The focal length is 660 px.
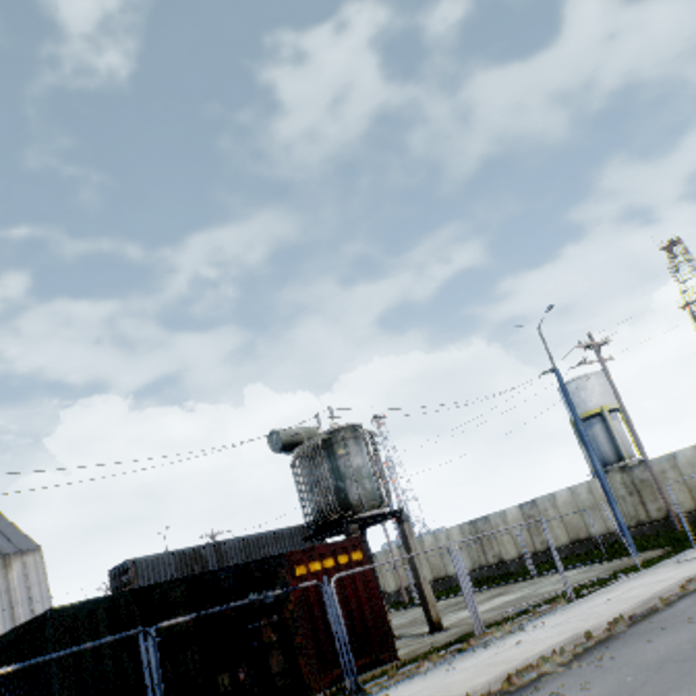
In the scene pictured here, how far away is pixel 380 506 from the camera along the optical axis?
2014 cm

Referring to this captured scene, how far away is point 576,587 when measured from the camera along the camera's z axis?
21203mm

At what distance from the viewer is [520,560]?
131ft

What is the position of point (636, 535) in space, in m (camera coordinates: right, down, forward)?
(14.83, 9.70, 34.94)

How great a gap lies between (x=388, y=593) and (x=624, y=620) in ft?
122

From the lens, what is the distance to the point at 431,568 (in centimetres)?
4526

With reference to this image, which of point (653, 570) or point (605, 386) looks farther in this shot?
point (605, 386)

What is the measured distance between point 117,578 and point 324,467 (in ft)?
59.0

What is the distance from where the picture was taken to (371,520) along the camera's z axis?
19.9 m

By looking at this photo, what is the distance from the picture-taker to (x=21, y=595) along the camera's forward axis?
5056 cm

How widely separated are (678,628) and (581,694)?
134 inches

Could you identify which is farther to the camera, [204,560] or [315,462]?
[204,560]

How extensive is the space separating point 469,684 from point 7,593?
1967 inches

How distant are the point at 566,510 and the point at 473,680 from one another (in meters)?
29.1

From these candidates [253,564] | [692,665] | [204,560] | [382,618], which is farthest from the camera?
[204,560]

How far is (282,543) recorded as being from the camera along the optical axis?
38173 millimetres

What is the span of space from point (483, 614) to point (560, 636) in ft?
29.6

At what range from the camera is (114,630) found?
12591mm

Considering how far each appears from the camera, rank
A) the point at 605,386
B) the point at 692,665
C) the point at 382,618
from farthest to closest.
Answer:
the point at 605,386, the point at 382,618, the point at 692,665

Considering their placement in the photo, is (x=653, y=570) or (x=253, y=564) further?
(x=653, y=570)

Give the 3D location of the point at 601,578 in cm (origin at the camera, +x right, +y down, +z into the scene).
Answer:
(784, 720, 2107)

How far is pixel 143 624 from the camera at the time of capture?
1294 centimetres

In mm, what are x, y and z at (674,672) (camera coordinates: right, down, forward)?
(4169, 4170, 8762)
